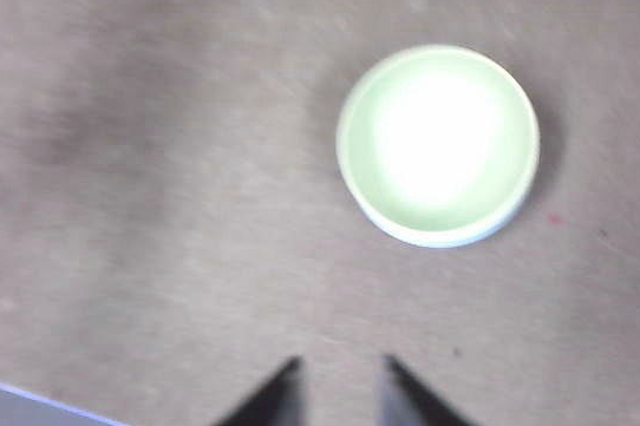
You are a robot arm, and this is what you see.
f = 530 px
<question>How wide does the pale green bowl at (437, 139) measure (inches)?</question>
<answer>5.4 in</answer>
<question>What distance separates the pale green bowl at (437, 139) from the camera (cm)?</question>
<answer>45.4 cm</answer>
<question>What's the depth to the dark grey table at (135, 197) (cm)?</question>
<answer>50.4 cm</answer>
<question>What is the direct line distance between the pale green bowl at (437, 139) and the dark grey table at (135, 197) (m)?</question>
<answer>0.285 m</answer>
